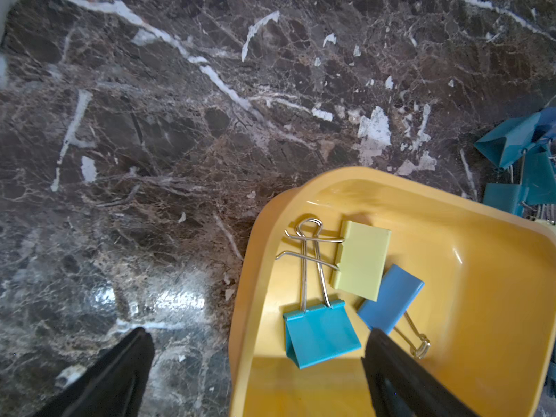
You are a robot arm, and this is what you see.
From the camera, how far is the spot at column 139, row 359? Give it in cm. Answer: 7.9 centimeters from the camera.
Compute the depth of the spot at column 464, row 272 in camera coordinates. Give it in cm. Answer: 24.1 centimeters from the camera.
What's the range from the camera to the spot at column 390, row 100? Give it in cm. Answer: I'd say 20.1 centimeters.
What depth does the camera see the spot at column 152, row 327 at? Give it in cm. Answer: Close to 14.5 centimeters.
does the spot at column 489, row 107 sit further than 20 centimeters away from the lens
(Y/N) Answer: Y
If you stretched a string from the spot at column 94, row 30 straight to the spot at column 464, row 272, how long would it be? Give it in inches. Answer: Close to 13.4 inches.
